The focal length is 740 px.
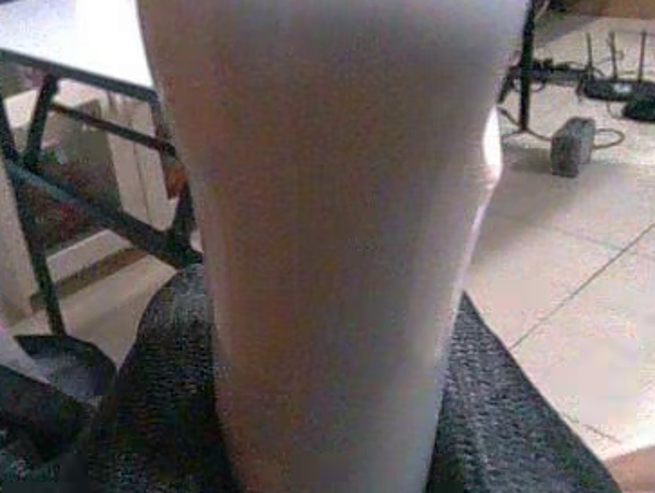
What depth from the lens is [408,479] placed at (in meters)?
0.063

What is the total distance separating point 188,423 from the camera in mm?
62

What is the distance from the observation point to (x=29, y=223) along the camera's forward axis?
3.731 ft

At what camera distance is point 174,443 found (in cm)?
6.1

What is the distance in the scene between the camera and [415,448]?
0.062 meters

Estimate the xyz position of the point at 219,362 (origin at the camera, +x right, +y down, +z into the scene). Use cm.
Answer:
(-0.9, 0.9, 5.9)

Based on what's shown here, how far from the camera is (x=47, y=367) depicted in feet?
3.423

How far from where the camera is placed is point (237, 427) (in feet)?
0.197

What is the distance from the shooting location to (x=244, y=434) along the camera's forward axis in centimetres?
6.0

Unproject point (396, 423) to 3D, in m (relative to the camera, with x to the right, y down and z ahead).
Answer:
(0.005, 0.014, 0.058)

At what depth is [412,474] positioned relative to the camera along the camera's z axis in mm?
63

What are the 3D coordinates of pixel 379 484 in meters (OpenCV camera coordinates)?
(0.004, 0.020, 0.061)
